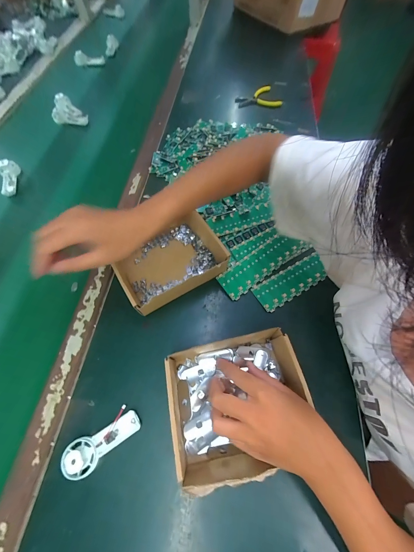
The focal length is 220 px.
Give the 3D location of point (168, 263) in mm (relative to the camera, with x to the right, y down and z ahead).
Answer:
(-88, -29, 518)

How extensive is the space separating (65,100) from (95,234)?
2.010 ft

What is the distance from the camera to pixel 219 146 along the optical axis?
52.6 cm

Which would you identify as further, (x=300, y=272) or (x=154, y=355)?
(x=300, y=272)

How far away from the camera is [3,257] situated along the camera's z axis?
0.434 metres

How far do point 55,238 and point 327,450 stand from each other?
360mm

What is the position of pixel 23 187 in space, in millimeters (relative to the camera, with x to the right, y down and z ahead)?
(-407, -196, 498)

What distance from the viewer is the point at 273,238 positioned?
41.5 cm

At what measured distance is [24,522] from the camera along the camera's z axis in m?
0.259

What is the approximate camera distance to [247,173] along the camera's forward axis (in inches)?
13.33

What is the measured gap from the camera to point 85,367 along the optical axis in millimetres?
332

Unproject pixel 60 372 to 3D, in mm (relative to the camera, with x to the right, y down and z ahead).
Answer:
(-213, 141, 328)

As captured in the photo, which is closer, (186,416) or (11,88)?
(186,416)

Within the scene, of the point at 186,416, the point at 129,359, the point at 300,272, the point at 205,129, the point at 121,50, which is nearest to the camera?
the point at 186,416

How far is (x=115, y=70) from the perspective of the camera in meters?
0.720

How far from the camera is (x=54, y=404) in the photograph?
0.310 m

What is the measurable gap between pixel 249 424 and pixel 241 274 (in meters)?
0.222

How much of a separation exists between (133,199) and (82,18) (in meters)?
0.953

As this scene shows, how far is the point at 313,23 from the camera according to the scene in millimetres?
804

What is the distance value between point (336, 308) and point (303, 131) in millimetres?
511

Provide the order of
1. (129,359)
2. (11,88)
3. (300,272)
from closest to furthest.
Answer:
(129,359)
(300,272)
(11,88)

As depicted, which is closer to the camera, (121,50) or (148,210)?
(148,210)

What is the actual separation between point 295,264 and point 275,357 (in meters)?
0.172
